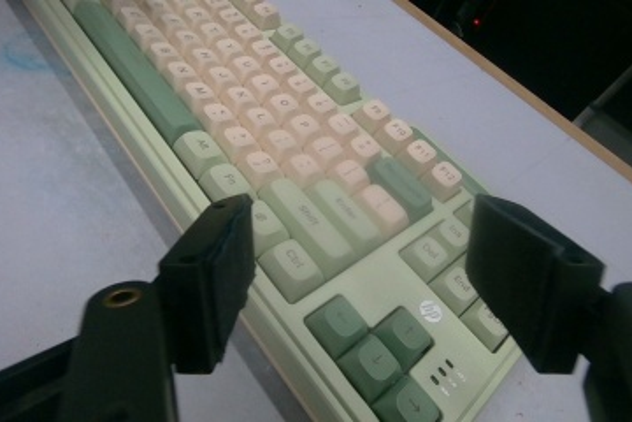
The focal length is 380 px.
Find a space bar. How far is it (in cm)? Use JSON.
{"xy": [172, 118], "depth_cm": 18.0}
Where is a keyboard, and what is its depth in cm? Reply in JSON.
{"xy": [239, 115], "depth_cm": 20.1}
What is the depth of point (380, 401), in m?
0.13
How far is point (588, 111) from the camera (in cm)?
141.8
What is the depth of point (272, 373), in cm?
14.8
